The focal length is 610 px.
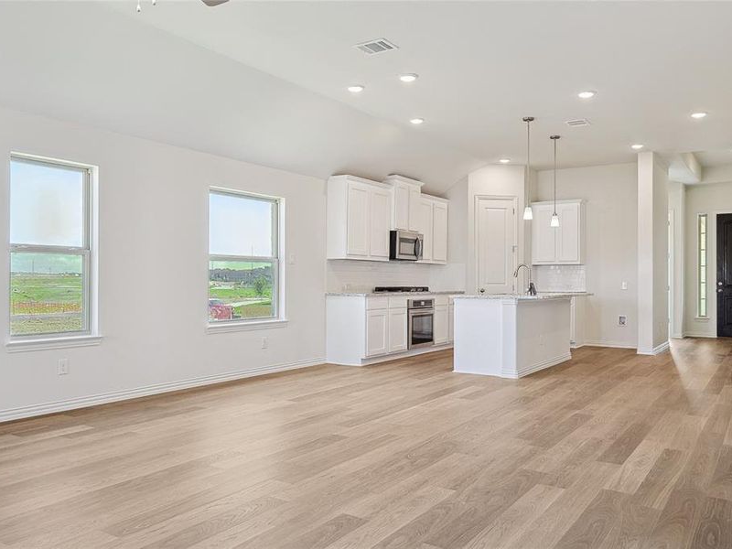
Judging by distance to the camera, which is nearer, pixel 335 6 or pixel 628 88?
pixel 335 6

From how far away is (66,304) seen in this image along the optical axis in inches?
196

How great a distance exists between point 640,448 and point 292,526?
233 cm

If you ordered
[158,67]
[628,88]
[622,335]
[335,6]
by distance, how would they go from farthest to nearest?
1. [622,335]
2. [628,88]
3. [158,67]
4. [335,6]

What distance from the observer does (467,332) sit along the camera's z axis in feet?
22.1

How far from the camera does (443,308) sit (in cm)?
899

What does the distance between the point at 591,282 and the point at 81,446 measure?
788cm

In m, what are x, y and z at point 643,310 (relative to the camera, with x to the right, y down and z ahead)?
(3.89, 0.51, 8.49)

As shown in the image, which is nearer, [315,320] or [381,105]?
[381,105]

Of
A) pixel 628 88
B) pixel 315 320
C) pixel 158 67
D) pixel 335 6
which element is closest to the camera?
pixel 335 6

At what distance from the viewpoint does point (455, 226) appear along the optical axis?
31.3 feet

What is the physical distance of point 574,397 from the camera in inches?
211

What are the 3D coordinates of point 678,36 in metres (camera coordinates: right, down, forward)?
(2.26, -1.73, 4.39)

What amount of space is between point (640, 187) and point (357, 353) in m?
4.74

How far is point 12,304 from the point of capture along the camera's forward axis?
15.1ft

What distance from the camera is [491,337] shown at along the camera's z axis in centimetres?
655

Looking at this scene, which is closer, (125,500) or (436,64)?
(125,500)

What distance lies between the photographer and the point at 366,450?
371cm

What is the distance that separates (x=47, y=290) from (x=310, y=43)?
9.25 feet

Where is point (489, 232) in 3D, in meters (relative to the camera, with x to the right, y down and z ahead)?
(1.93, -0.65, 9.54)

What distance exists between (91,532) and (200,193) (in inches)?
156

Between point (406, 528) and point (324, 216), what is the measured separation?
17.5 ft

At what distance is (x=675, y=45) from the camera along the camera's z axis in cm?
456
